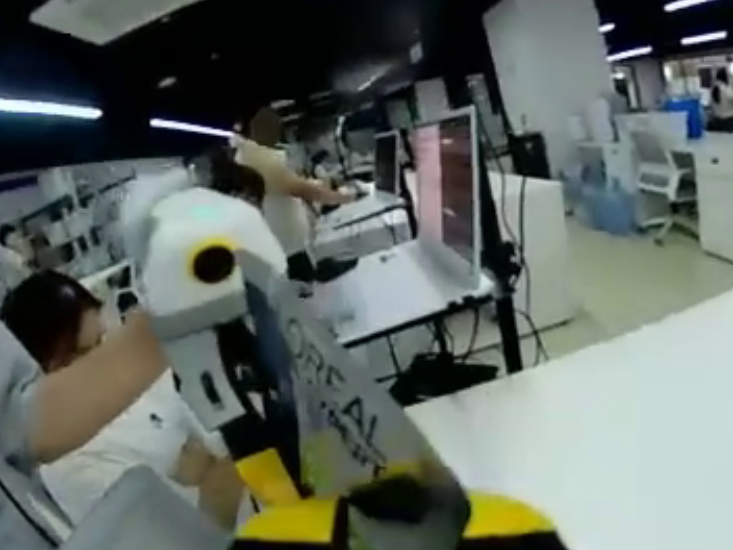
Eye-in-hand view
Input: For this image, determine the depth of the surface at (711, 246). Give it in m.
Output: Around 2.21 meters.
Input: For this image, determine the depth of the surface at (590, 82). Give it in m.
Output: Around 3.69 meters.
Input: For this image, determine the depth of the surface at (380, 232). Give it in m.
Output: Around 1.69 meters.
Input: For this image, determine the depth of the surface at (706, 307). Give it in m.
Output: Around 0.58 meters.
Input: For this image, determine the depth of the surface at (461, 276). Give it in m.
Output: Around 0.65 meters.
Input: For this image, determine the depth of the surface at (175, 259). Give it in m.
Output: Around 0.20 meters.
